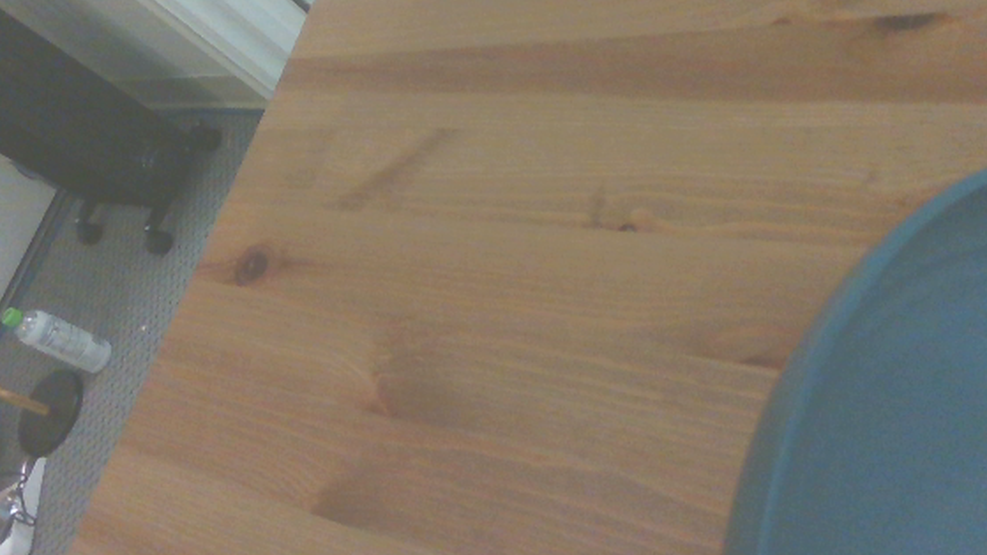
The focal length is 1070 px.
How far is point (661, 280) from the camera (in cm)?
41.1
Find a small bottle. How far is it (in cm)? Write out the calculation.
Pixel: (45, 333)
Edges: (4, 313), (106, 360)
Size in pixels = √((106 - 4)² + (360 - 313)²) = 112 px
Physical size ≈ 20.4 cm
Distance from the camera = focal length × physical size / size in pixels = 1070 × 20.4 / 112 = 194.9 cm
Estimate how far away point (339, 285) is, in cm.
51.8
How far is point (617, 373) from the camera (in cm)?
40.3
